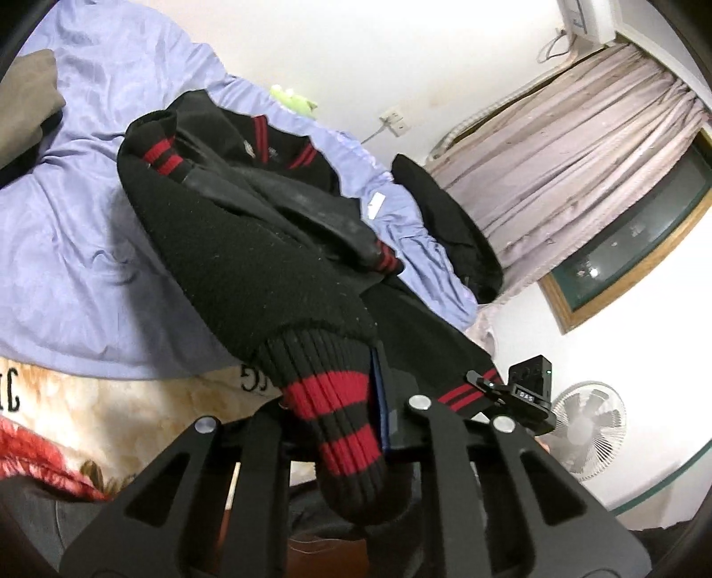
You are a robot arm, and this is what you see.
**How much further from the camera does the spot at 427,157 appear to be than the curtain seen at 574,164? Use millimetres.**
594 mm

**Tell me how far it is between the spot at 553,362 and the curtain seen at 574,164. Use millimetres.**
869 mm

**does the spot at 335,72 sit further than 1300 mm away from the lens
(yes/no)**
no

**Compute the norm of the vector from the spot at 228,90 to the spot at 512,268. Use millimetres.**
1169 mm

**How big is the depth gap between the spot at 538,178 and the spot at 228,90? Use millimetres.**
468 mm

